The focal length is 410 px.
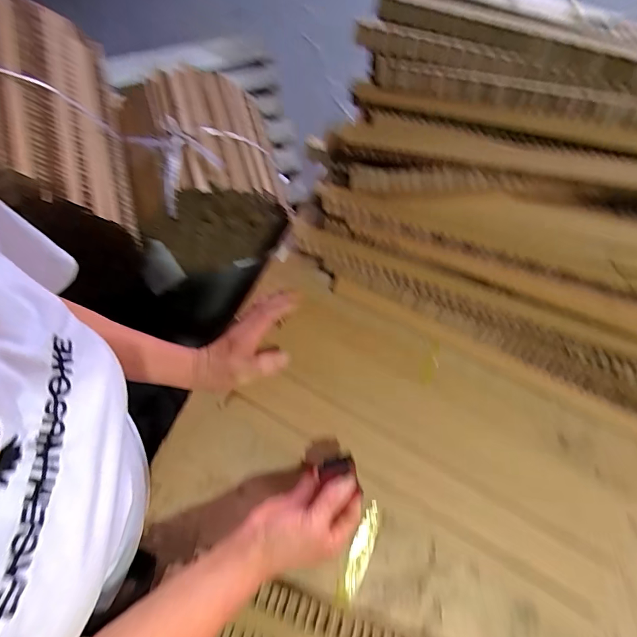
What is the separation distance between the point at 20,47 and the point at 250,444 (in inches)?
34.03

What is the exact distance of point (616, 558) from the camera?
0.463 meters

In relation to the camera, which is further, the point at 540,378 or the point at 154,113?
the point at 154,113

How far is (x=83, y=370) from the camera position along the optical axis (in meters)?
0.286

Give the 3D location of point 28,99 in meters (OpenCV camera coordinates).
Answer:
(-0.521, -0.393, 0.730)

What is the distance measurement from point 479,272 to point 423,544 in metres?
0.338

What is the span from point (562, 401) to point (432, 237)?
0.266 metres

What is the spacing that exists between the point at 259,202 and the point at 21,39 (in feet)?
1.770

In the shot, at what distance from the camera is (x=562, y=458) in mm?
493

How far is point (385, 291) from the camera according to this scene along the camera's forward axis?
0.566 meters

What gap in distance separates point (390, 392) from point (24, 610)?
0.391 meters

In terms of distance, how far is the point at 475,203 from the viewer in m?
0.533

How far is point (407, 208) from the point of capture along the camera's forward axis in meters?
0.562

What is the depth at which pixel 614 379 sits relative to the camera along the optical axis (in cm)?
50.4

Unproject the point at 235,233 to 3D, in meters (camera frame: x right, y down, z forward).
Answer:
(-0.224, -0.229, 1.095)

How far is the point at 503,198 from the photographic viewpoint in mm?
517

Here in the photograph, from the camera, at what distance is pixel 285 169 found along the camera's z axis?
1.395 m

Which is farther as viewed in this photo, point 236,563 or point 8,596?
point 236,563

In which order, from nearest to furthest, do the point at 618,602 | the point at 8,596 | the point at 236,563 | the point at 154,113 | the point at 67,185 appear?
1. the point at 8,596
2. the point at 236,563
3. the point at 618,602
4. the point at 67,185
5. the point at 154,113

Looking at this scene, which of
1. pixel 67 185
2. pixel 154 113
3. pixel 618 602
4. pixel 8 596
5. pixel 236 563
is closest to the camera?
pixel 8 596

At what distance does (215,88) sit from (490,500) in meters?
1.029

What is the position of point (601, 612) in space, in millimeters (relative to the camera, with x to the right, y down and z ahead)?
(313, 325, 448)

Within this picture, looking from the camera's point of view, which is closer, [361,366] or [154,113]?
[361,366]
